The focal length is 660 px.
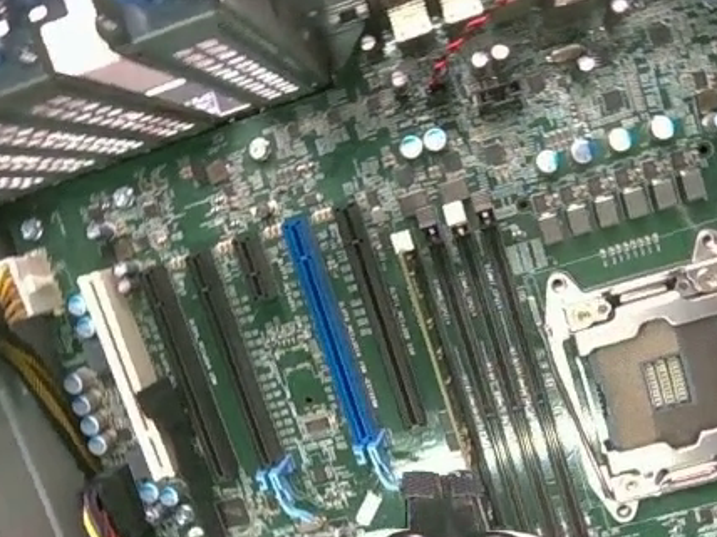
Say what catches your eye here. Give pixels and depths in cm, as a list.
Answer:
- socket (672, 383): 24.3 cm

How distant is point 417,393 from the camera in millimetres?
260

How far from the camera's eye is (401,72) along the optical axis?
0.776 feet

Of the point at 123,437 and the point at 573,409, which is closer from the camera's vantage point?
the point at 573,409

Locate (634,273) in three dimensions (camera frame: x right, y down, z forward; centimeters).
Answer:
(10.4, 0.2, 24.2)

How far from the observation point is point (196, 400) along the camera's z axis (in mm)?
266

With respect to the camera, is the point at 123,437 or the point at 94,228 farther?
the point at 123,437

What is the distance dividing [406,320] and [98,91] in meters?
0.136

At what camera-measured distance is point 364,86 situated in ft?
0.823

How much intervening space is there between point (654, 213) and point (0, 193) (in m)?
0.246

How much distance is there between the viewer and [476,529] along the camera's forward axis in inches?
4.77

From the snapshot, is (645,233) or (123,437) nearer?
(645,233)

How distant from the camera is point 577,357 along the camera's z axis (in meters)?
0.244

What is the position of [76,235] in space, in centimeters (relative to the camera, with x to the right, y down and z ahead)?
(-11.4, -1.3, 27.6)

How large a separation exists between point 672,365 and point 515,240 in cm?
7.7

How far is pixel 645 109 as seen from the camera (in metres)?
0.234

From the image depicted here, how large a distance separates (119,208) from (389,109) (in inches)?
4.52

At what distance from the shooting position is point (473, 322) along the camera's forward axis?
25.3 centimetres
